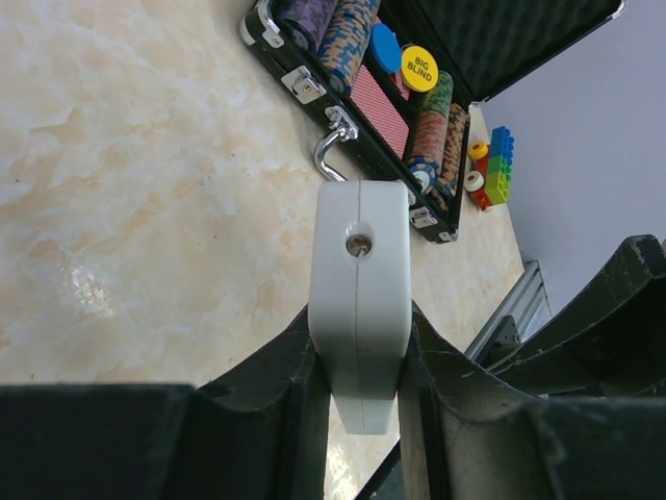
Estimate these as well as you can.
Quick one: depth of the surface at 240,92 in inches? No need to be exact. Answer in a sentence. In camera coordinates, the surface at 240,92 has a depth of 13 in.
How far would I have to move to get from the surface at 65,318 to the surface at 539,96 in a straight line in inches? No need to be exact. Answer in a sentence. The Euclidean distance from the surface at 65,318 to the surface at 539,96 measures 29 in.
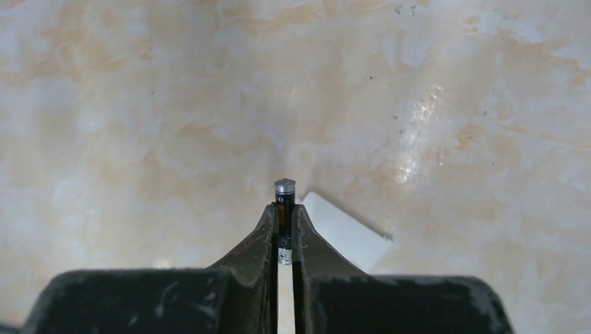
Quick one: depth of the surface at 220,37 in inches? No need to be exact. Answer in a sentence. In camera coordinates, the surface at 220,37 has a depth of 6 in.
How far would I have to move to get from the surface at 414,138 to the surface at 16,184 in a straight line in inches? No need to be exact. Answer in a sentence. The Euclidean distance from the surface at 414,138 to the surface at 16,184 measures 10 in.
